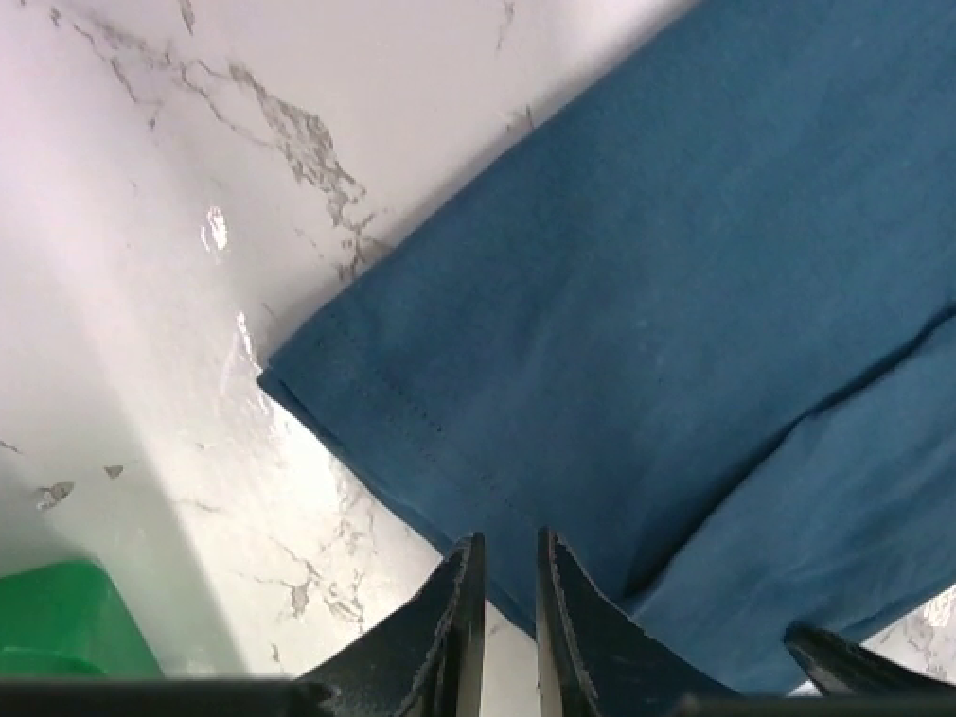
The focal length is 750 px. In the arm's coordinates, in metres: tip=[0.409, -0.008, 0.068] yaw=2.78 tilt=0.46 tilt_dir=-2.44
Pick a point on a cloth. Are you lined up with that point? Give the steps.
Cloth: pixel (760, 330)
Where the gripper would land: (460, 434)
Error right in the picture ≈ 0.085 m
Error up in the picture ≈ 0.021 m
Picture right, in the arm's axes = (cos(yaw), sin(yaw)) = (cos(2.78), sin(2.78)) = (-0.935, 0.354)
Picture up, in the arm's axes = (-sin(yaw), cos(yaw)) = (-0.354, -0.935)
Move = error right · picture right + error up · picture up = 0.085 · (-0.935, 0.354) + 0.021 · (-0.354, -0.935) = (-0.087, 0.010) m
Target = tip + move = (0.409, -0.008) + (-0.087, 0.010) = (0.322, 0.002) m
Distance to move = √((-0.087)² + 0.010²) = 0.088 m
Lined up (within 0.02 m)? 0.088 ≥ 0.02, so no
